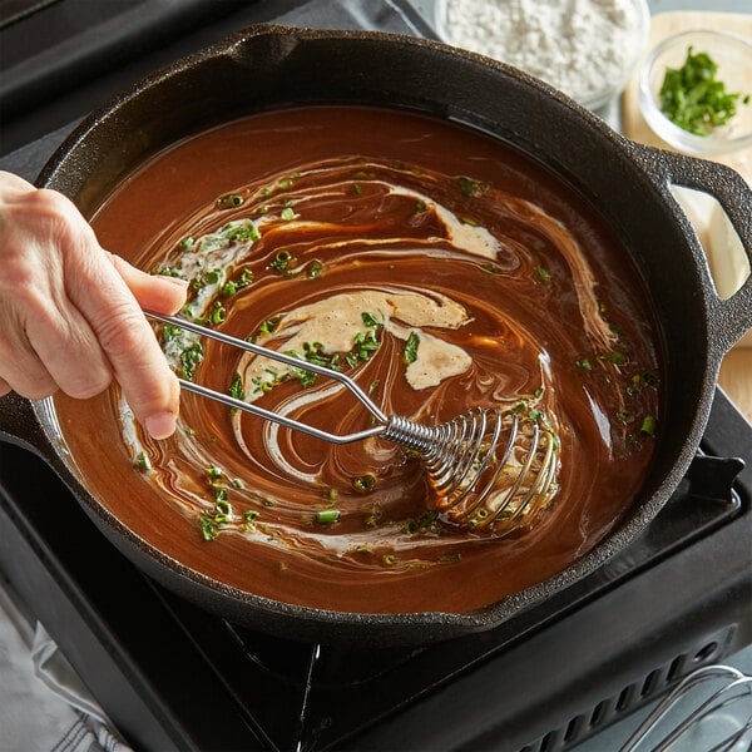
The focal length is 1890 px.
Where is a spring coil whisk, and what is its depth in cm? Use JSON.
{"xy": [454, 450], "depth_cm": 73.7}
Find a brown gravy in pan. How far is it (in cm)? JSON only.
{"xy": [391, 317], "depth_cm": 79.9}
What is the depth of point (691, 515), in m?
0.778
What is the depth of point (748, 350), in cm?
90.4
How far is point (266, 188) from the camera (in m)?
0.827
